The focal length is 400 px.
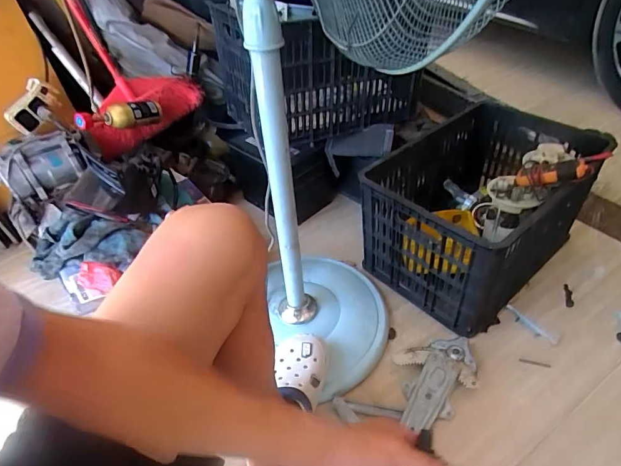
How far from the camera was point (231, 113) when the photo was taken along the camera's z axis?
1097 millimetres

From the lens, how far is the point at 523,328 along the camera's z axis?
814 mm

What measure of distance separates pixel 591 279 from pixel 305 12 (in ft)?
2.970

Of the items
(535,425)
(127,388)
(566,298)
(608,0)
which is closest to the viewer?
(127,388)

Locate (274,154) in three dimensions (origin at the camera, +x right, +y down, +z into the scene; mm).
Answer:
(-53, -117, 612)

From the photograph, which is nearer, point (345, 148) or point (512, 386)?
point (512, 386)

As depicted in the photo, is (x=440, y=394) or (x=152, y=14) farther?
(x=152, y=14)

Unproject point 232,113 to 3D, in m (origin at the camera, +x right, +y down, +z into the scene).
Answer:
(-0.205, -0.316, 1.094)

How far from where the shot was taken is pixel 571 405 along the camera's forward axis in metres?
0.677

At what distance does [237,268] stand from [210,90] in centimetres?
109.1

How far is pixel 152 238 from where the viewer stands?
374 millimetres

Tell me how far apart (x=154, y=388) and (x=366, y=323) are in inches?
22.03

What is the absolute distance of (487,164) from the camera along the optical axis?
3.623 ft

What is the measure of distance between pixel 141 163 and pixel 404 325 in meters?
0.675

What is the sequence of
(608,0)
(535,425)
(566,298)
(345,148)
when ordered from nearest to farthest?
(535,425) → (566,298) → (345,148) → (608,0)

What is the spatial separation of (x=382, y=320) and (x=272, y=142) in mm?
442

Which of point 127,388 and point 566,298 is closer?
point 127,388

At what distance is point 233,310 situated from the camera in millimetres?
401

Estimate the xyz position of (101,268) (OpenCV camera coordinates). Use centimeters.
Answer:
(-42.3, 7.4, 82.0)

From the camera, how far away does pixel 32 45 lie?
0.999 meters

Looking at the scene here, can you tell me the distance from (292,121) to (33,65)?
0.637m

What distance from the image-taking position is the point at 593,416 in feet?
2.159

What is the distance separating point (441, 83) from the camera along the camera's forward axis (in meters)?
1.484
